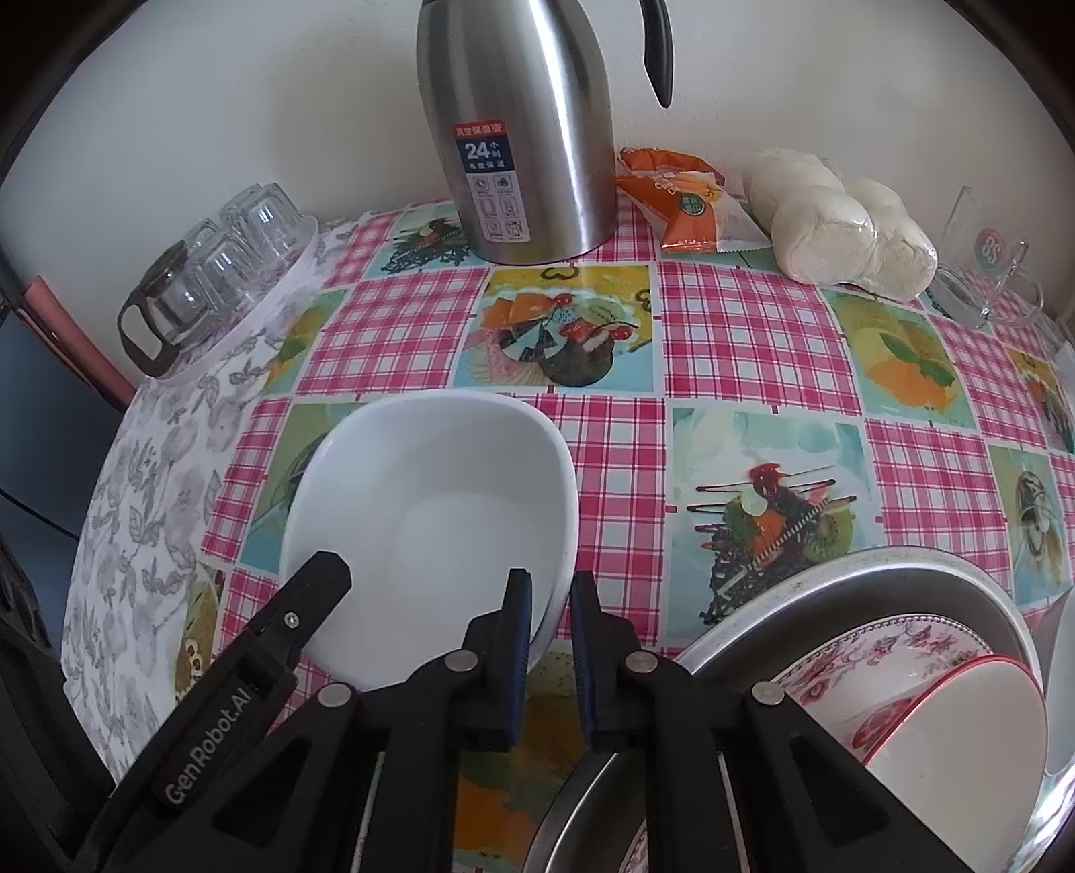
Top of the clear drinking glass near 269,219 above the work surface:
0.091 m
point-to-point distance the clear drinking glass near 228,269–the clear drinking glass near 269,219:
0.074 m
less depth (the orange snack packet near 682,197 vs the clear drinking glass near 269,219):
the orange snack packet
